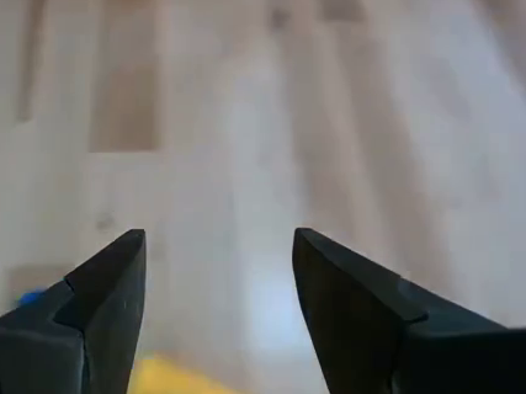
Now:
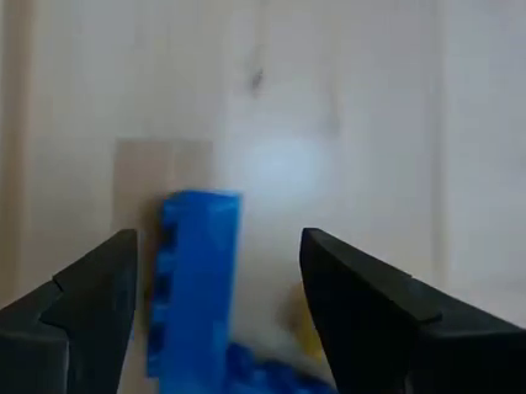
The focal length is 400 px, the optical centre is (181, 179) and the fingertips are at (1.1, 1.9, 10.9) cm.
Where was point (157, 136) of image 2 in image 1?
[38, 260]
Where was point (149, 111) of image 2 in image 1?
[34, 245]
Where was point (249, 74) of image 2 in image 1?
[100, 220]
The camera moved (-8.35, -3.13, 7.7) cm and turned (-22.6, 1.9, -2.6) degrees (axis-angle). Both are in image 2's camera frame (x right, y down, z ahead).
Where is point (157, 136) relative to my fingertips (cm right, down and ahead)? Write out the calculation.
Same point in image 1: (38, 260)
Lens distortion: small
Without the rotation = (38, 260) rotated by (22.6, -1.9, 2.6) degrees = (22, 93)
Parallax in x = 22 - 157 = -135 px
Pixels from centre = 22 - 181 = -159 px
Depth = (focal length × move right - pixels from centre × move ahead) / parallax = (400 × (-8.35) - (-159) × 7.7) / (-135) = (-3340 - (-1224.3)) / (-135) = -2115.7 / (-135) = 15.7 cm
Right of the camera = (x - centre x) × depth / focal length = (157 - 181) × 15.7 / 400 = -0.9 cm
Down from the camera = (y - centre y) × depth / focal length = (136 - 179) × 15.7 / 400 = -1.7 cm
Offset = (right, down, depth) - fingertips = (-0.9, -1.7, 15.7) - (1.1, 1.9, 10.9) = (-2.0, -3.6, 4.8) cm
Is that point where the fingertips would close? no
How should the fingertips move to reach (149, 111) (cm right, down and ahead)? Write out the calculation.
Same point in image 1: (34, 245)
Lens distortion: small
Without the rotation = (34, 245) rotated by (22.6, -1.9, 2.6) degrees = (17, 77)
Parallax in x = 17 - 149 = -132 px
Pixels from centre = 17 - 181 = -164 px
Depth = (focal length × move right - pixels from centre × move ahead) / parallax = (400 × (-8.35) - (-164) × 7.7) / (-132) = (-3340 - (-1262.8)) / (-132) = -2077.2 / (-132) = 15.7 cm
Right of the camera = (x - centre x) × depth / focal length = (149 - 181) × 15.7 / 400 = -1.3 cm
Down from the camera = (y - centre y) × depth / focal length = (111 - 179) × 15.7 / 400 = -2.7 cm
Offset = (right, down, depth) - fingertips = (-1.3, -2.7, 15.7) - (1.1, 1.9, 10.9) = (-2.4, -4.6, 4.8) cm
Is that point where the fingertips would close? no
